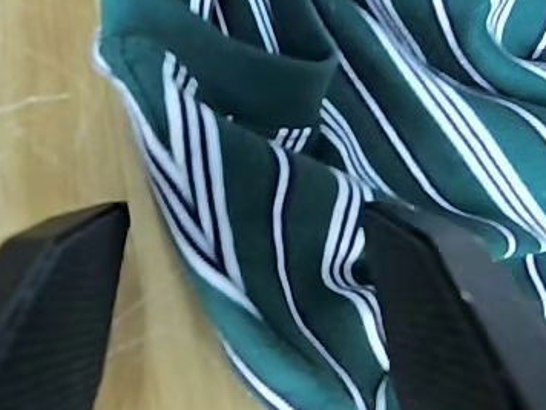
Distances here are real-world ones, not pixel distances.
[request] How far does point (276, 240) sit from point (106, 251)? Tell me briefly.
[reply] Estimated: 3.8 cm.
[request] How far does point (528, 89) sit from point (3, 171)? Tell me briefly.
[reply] Estimated: 16.2 cm.
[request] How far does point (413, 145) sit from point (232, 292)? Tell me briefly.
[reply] Estimated: 7.8 cm.
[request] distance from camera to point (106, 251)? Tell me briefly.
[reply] 9.1 cm, roughly.
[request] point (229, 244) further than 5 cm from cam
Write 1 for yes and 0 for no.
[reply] 1
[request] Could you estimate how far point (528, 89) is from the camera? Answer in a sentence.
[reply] It's roughly 16.6 cm from the lens.
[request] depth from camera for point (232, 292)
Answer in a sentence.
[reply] That's 10.3 cm.
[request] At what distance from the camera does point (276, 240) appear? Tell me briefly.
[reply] Maybe 10.7 cm.
